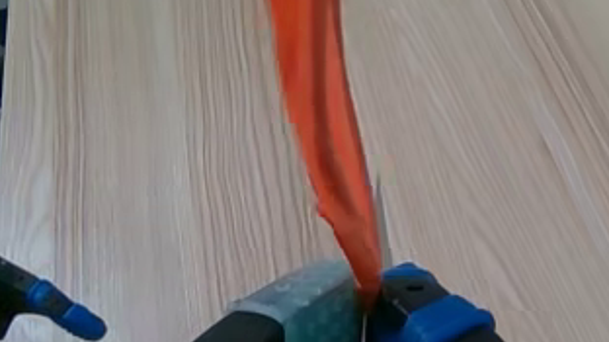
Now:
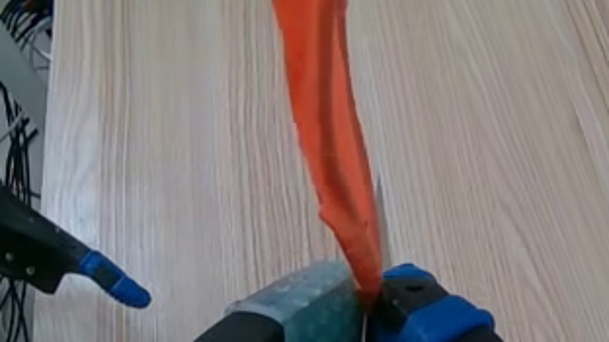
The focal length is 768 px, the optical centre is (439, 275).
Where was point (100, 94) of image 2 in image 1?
[53, 147]
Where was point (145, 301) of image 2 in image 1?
[101, 332]
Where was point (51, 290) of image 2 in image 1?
[0, 335]
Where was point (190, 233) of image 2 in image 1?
[150, 277]
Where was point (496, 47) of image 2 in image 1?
[456, 77]
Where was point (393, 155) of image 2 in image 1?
hidden
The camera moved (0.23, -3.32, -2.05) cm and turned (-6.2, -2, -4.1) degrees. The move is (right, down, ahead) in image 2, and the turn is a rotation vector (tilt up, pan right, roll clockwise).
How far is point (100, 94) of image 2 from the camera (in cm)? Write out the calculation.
Match in image 1: (53, 147)
Lens distortion: small
Corrected for the turn = (53, 147) rotated by (6.2, 2, 4.1) degrees = (90, 36)
Disparity in y = 36 - 94 = -58 px
Pixels from centre = 36 - 275 = -239 px
Depth = (focal length * move down - pixels from centre * move ahead) / disparity = (768 * (-3.32) - (-239) * (-2.05)) / (-58) = (-2549.76 - 489.95) / (-58) = -3039.71 / (-58) = 52.4 cm
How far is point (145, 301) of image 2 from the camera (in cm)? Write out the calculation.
Match in image 1: (101, 332)
Lens distortion: small
Corrected for the turn = (101, 332) rotated by (6.2, 2, 4.1) degrees = (132, 226)
Disparity in y = 226 - 301 = -75 px
Pixels from centre = 226 - 275 = -49 px
Depth = (focal length * move down - pixels from centre * move ahead) / disparity = (768 * (-3.32) - (-49) * (-2.05)) / (-75) = (-2549.76 - 100.45) / (-75) = -2650.21 / (-75) = 35.3 cm
